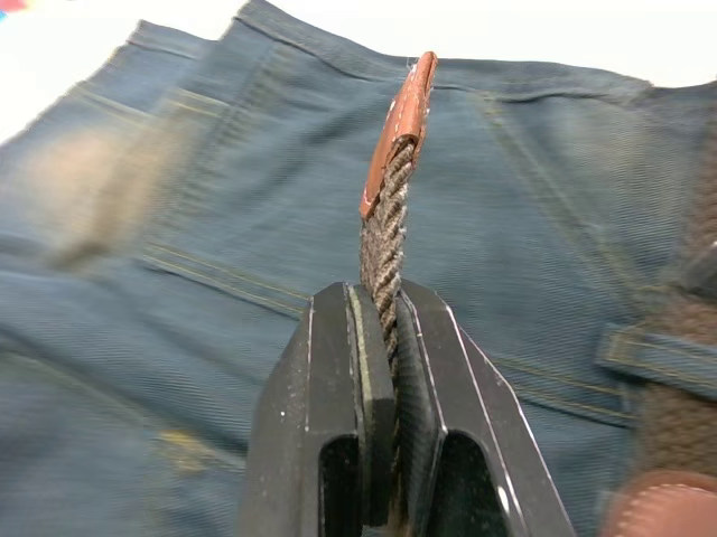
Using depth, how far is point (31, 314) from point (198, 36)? about 0.251 metres
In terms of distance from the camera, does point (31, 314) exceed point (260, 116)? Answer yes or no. no
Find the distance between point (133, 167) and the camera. about 0.256 metres
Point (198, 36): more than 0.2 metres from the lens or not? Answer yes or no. yes
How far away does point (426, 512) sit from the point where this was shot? about 0.063 metres
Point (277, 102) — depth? about 0.248 metres
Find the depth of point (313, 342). about 0.068 metres
